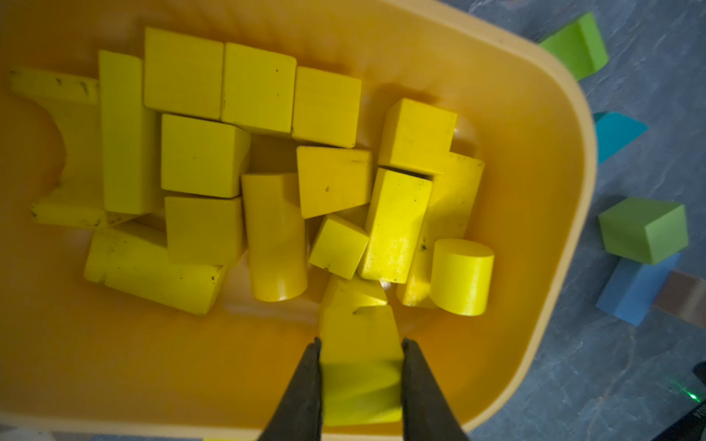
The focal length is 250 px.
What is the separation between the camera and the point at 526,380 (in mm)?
207

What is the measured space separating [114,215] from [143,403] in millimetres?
75

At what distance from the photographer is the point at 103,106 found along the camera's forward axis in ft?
0.32

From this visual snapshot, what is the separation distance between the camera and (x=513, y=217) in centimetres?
12.8

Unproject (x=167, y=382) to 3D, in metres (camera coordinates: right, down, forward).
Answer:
(-0.084, 0.069, 0.109)

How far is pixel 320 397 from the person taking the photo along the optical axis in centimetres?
7.7

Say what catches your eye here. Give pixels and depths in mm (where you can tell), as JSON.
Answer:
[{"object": "yellow block", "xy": [361, 381]}, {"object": "yellow-orange tub", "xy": [114, 362], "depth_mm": 109}, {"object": "cylinder", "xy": [462, 276], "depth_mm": 123}]

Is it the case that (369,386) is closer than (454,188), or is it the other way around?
(369,386)

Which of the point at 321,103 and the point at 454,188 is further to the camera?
the point at 454,188

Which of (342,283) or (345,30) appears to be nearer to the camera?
(345,30)

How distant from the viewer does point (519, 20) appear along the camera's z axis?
15.0cm

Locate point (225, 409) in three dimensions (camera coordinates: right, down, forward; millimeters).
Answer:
(-56, 77, 106)

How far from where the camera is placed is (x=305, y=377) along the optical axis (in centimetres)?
7.4

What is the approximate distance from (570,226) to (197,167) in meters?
0.16

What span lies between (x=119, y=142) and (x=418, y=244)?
0.15 metres

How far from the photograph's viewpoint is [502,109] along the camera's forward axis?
0.378ft

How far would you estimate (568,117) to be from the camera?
3.80 inches

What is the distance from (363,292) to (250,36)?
0.12 m
